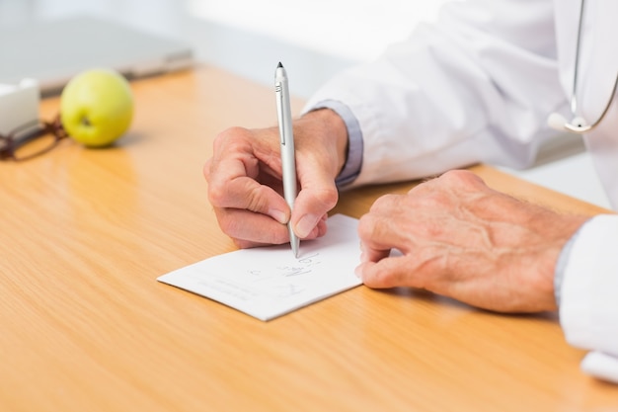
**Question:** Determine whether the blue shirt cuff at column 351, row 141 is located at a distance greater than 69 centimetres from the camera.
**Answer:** Yes

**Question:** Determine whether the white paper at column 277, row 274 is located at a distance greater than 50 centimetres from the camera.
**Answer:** Yes

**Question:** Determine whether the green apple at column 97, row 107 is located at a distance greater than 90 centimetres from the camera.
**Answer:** Yes

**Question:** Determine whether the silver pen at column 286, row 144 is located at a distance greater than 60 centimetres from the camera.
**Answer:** Yes

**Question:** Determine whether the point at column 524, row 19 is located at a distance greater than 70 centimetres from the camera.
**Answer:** Yes

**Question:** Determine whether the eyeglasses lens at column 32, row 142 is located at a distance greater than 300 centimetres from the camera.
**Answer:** No

